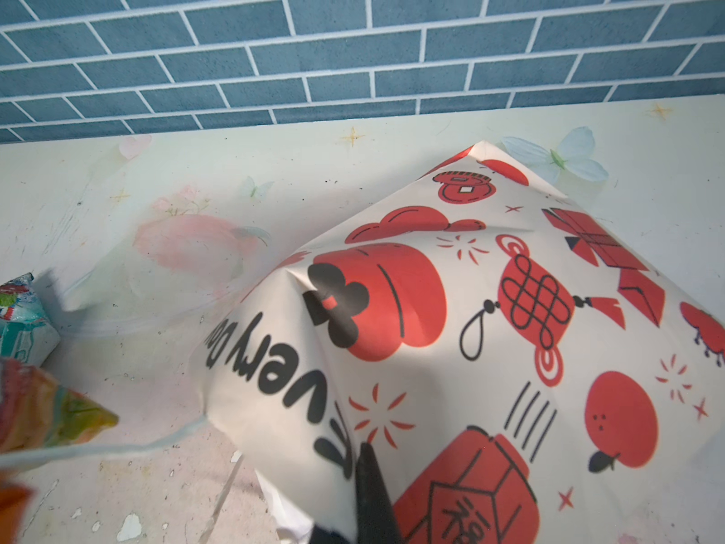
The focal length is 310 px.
Taking the spot at 129,24 as the closer one, how much farther is the spot at 152,142 in inches? Number only. -> 3.1
Taking the spot at 562,250 as the closer one, how much farther is the spot at 82,347 in inches? Number only. -> 5.6
Taking the spot at 394,312 as the closer one, how much farther is the spot at 307,233 in inches? Number only. -> 9.4
What distance separates the spot at 394,312 from the spot at 307,233 in inches? Number only. -> 10.1
Checking: how far is the spot at 62,25 from my camera right now in inches? Number only. -> 14.6
